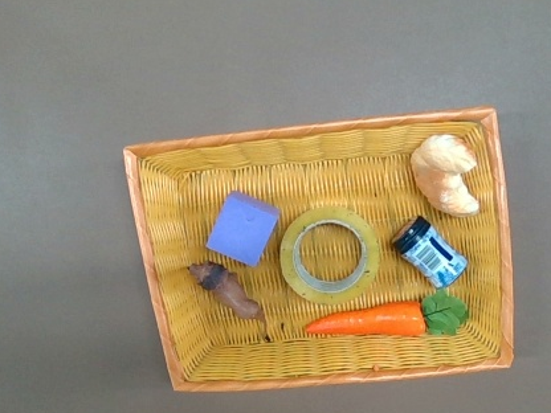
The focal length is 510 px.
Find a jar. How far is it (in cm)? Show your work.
Position in the image: (429, 252)
Opposite edges: (404, 228), (456, 279)
Apparent size = √((456 − 404)² + (279 − 228)²) = 73 px
Physical size ≈ 8.1 cm
Depth = focal length × physical size / apparent size = 510 × 8.1 / 73 = 56.6 cm
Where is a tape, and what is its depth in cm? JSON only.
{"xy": [329, 252], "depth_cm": 61.8}
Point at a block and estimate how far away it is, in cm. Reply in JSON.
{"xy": [243, 227], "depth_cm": 55.3}
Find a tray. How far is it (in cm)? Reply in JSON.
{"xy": [164, 283], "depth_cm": 57.6}
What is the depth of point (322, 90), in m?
0.586
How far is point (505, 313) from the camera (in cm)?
56.7
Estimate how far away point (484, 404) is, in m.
0.647
